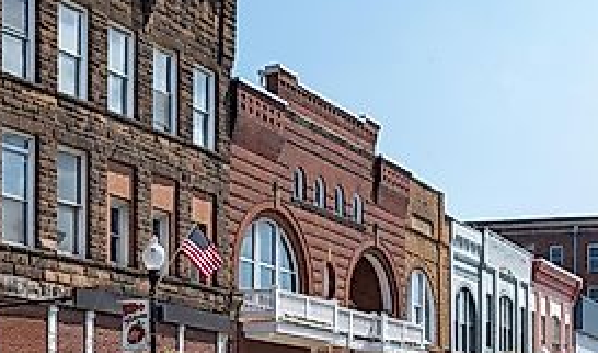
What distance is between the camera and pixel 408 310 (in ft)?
177

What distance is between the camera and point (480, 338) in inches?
2428

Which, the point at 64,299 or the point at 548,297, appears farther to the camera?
the point at 548,297

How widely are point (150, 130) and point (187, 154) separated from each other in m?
1.88

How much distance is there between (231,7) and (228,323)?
844 centimetres

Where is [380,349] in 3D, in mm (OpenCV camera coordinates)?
(2539, 5418, 48045)

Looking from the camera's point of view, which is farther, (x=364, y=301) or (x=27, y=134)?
(x=364, y=301)

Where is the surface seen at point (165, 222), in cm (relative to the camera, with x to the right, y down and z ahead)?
(-327, 113, 3770)

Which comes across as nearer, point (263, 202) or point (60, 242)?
point (60, 242)

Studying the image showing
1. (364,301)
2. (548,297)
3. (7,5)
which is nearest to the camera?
(7,5)

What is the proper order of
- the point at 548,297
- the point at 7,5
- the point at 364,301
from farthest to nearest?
1. the point at 548,297
2. the point at 364,301
3. the point at 7,5

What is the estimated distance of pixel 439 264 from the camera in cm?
5725

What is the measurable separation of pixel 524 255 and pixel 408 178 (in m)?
16.9

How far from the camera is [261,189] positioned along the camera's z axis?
4250 centimetres

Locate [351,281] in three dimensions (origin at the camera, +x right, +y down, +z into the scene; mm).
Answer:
(1738, 3475, 50793)

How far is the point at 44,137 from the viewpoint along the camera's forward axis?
108 ft

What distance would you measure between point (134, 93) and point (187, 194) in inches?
124

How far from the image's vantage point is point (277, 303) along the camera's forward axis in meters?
40.9

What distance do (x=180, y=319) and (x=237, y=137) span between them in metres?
6.07

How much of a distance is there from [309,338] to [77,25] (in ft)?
41.6

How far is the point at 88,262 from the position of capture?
111 ft

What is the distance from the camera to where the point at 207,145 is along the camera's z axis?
39.8 metres

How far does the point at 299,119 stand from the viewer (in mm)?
44865
